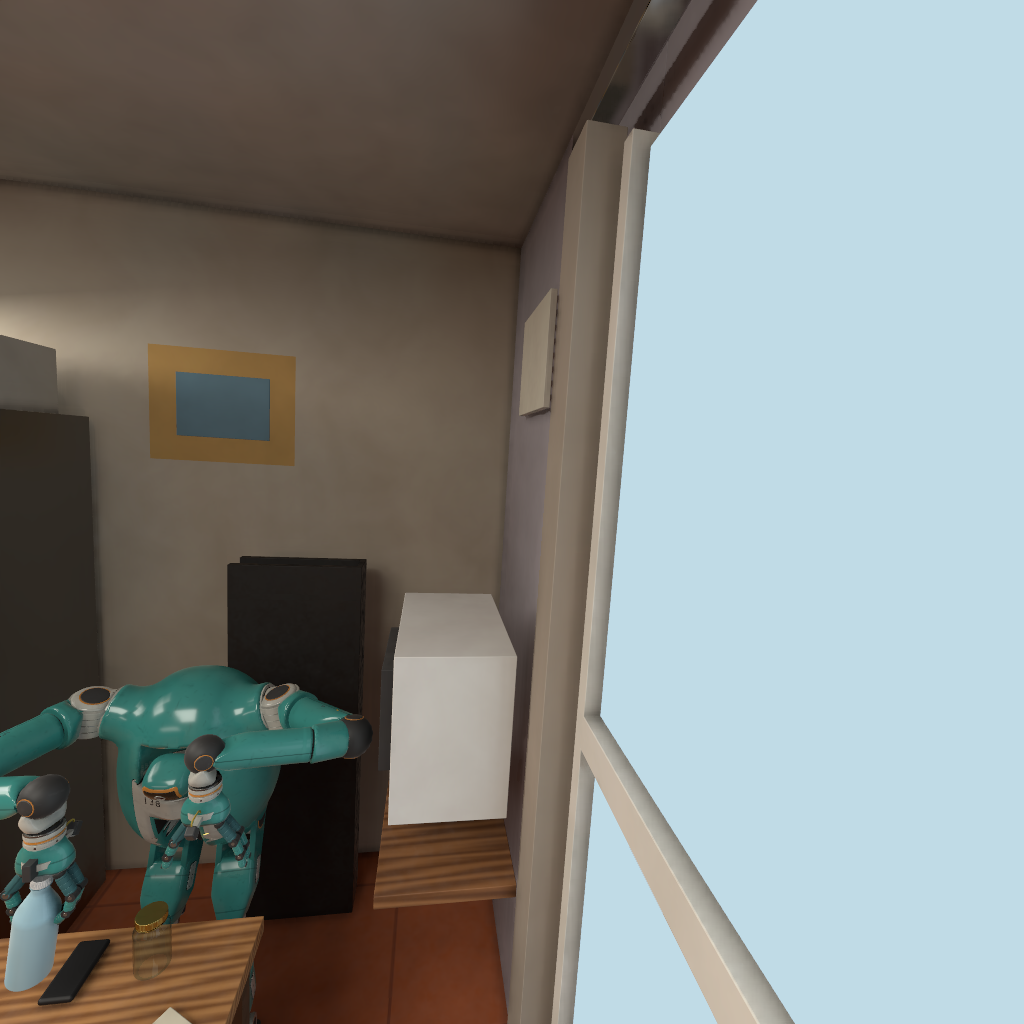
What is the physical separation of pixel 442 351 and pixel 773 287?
1.810m

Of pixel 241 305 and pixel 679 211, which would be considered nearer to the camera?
pixel 679 211

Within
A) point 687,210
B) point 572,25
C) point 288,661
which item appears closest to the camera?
point 687,210

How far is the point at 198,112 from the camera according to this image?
4.446 ft

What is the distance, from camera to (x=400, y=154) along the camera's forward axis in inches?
58.70

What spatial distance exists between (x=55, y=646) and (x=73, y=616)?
123 mm

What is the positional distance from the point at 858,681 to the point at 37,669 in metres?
2.331

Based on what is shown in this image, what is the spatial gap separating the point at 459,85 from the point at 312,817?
245.2 centimetres

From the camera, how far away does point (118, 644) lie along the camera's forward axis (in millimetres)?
2059

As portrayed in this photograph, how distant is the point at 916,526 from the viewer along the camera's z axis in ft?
1.027

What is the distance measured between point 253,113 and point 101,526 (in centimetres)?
161.5

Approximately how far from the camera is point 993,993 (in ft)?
0.857

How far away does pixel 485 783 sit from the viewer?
1097 mm

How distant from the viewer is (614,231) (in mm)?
823

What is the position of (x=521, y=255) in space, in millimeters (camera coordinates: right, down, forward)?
(40, -1085, 2104)

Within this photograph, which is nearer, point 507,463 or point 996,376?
point 996,376

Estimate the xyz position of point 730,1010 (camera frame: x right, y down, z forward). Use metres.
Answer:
(0.187, 0.427, 0.426)

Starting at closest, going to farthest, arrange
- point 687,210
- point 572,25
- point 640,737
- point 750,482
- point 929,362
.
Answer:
point 929,362 < point 750,482 < point 687,210 < point 640,737 < point 572,25

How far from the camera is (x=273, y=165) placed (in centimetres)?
159.5

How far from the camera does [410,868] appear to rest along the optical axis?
3.603 feet

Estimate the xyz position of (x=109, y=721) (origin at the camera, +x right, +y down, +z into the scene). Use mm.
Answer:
(-1025, 534, 1266)

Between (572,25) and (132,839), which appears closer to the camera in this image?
(572,25)

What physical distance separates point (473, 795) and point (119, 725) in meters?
0.938
